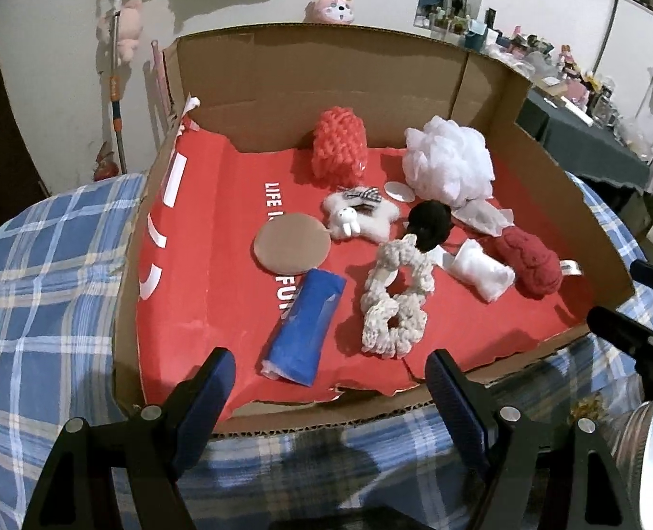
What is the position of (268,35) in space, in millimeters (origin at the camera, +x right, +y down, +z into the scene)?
(-49, -195, 191)

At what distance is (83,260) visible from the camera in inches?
7.56

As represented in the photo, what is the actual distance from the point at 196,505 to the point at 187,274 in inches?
5.48

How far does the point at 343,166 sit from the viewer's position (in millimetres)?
234

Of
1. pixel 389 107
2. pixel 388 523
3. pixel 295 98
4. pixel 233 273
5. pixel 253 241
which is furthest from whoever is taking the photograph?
pixel 389 107

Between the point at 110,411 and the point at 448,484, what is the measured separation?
21.2cm

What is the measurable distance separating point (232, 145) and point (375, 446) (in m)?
0.282

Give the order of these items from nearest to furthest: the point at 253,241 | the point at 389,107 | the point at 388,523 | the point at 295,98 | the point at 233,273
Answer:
1. the point at 388,523
2. the point at 233,273
3. the point at 253,241
4. the point at 295,98
5. the point at 389,107

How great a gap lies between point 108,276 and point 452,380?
23.5cm

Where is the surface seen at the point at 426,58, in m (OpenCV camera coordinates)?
(0.097, -0.204, 0.227)

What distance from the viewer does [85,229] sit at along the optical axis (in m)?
0.213

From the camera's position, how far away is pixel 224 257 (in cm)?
19.5

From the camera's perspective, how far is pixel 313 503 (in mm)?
118

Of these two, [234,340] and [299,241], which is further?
[299,241]

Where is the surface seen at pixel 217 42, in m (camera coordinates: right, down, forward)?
(-0.092, -0.189, 0.185)

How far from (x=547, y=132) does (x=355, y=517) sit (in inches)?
33.91

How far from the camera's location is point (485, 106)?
0.275 metres

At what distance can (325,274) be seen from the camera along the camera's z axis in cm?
18.9

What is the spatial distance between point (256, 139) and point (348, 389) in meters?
0.246

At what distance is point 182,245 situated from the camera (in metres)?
0.176

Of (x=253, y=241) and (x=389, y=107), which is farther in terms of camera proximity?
(x=389, y=107)

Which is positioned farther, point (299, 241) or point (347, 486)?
point (299, 241)

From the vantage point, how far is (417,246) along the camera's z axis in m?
0.214
